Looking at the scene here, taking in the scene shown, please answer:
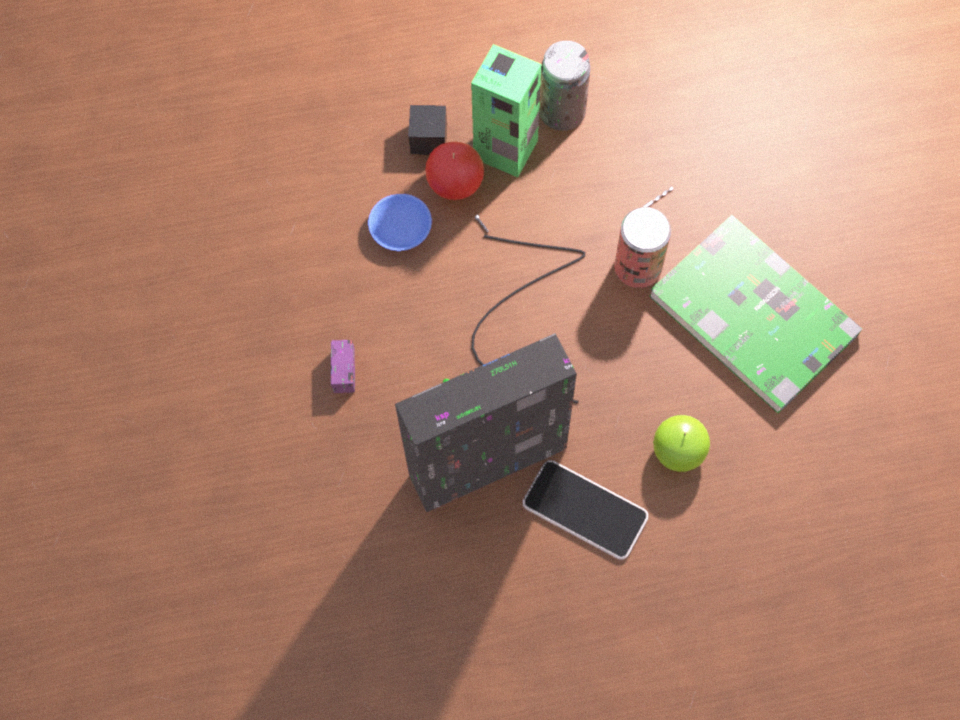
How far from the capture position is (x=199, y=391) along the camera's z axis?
1.969 meters

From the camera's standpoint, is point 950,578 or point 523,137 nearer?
point 950,578

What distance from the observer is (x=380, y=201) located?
204.6 cm

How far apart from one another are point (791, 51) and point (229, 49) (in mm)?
827

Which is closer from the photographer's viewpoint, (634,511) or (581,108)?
(634,511)

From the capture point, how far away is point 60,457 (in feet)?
6.359

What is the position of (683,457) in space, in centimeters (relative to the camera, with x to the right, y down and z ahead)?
(25.9, 12.4, 186.7)

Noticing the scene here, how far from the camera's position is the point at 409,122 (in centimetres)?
205.7

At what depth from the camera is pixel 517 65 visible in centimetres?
191.4

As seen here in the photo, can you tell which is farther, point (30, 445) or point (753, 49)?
point (753, 49)

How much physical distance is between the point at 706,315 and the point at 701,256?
0.288 feet

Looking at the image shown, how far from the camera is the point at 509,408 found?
5.493ft

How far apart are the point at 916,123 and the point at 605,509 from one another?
0.737 m

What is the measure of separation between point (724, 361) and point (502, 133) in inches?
16.90

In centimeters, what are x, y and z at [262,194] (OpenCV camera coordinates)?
(-30.8, -23.4, 207.6)

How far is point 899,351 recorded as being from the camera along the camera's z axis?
6.487 ft

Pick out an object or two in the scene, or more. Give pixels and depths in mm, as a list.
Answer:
- jar (564, 85): 1995 mm
- cube (427, 128): 2053 mm

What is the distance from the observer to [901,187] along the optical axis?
2067 millimetres
